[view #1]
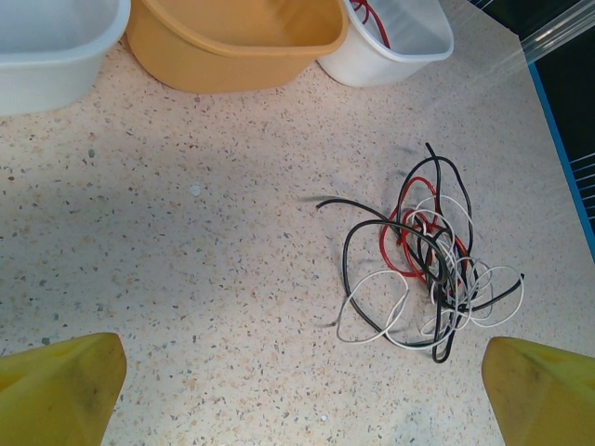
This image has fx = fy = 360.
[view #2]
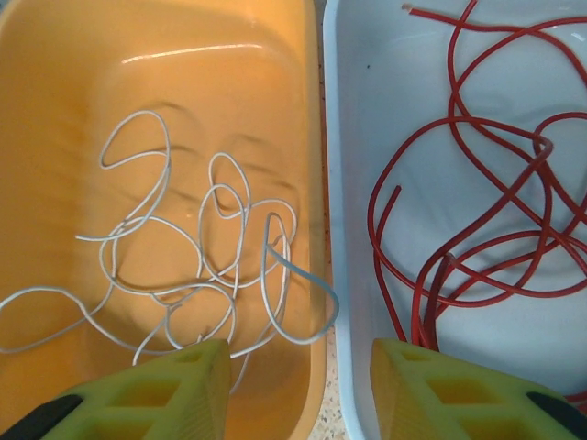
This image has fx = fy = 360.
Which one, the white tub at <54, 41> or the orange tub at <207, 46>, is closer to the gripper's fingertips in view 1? the orange tub
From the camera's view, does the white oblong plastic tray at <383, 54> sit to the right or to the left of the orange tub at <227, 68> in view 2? right
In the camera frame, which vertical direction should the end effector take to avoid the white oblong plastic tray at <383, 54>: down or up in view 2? down
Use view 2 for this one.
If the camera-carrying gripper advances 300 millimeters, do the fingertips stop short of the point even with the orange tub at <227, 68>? no
